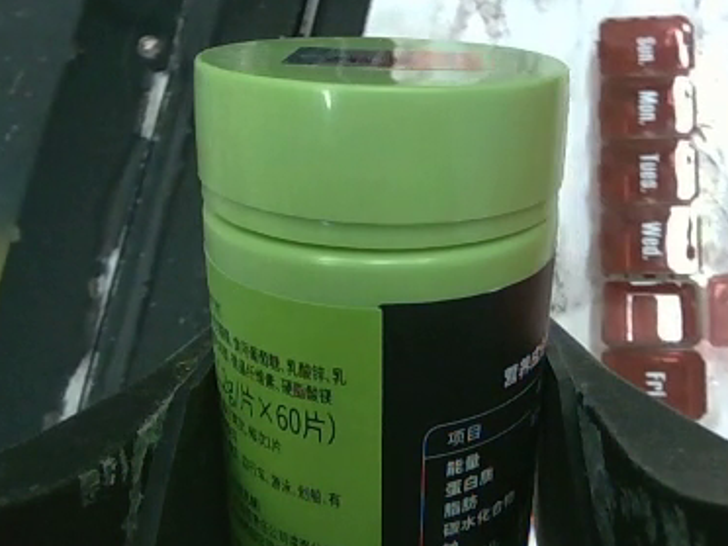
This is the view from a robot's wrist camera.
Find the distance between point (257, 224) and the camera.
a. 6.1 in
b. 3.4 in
b

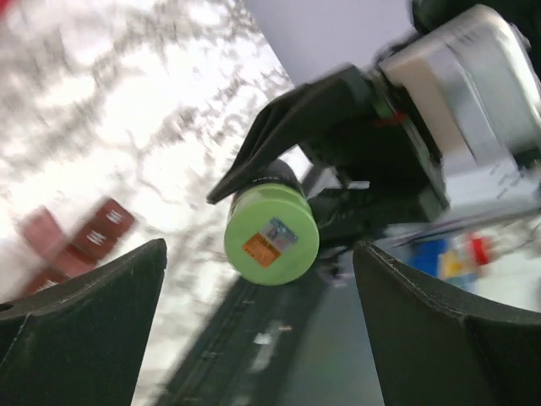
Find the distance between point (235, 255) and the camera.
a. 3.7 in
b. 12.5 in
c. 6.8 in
c

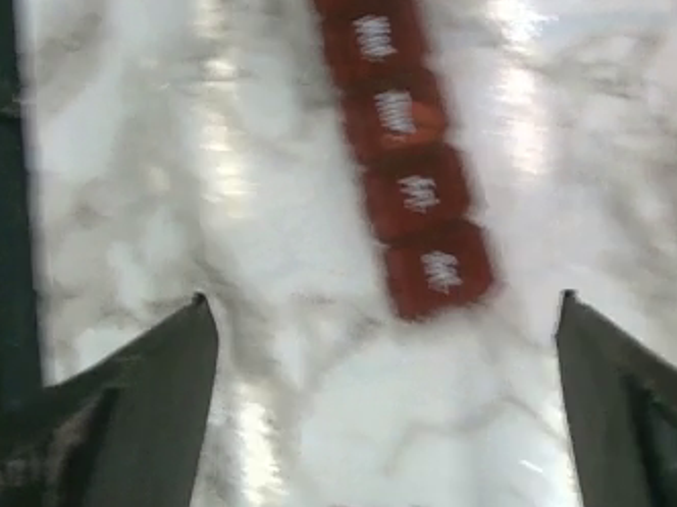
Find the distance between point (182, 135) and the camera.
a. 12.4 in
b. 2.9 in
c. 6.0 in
a

